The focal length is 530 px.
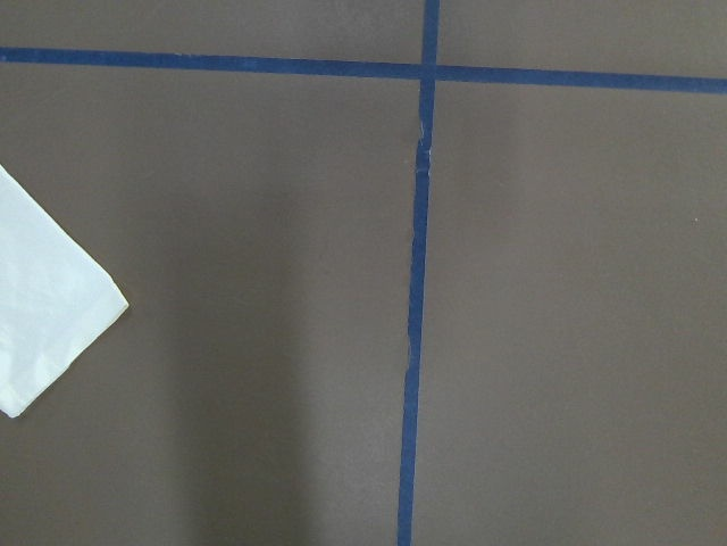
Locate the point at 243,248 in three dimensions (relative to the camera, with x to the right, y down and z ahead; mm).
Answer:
(-84, -16, 362)

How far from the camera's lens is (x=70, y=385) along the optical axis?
36.6 centimetres

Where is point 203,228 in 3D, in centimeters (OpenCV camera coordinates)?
(-11.1, -3.0, 36.2)

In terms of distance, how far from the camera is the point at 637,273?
363 mm

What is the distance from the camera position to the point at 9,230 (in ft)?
1.184

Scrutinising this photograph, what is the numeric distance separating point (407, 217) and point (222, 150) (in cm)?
13.5

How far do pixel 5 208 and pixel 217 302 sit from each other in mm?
159

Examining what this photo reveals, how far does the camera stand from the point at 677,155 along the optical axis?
360mm

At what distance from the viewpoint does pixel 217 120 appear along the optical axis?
359 millimetres

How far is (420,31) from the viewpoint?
1.170 feet

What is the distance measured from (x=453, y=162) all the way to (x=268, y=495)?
10.46 inches

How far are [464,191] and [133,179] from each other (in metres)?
0.227

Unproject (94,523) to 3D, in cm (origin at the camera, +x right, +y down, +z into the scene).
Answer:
(-19.1, 17.8, 37.0)

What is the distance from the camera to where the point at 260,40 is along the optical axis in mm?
357

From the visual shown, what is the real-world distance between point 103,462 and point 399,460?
207 mm

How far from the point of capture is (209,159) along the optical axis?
14.17 inches

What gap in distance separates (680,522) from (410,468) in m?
0.197

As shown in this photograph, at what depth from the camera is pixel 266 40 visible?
357mm
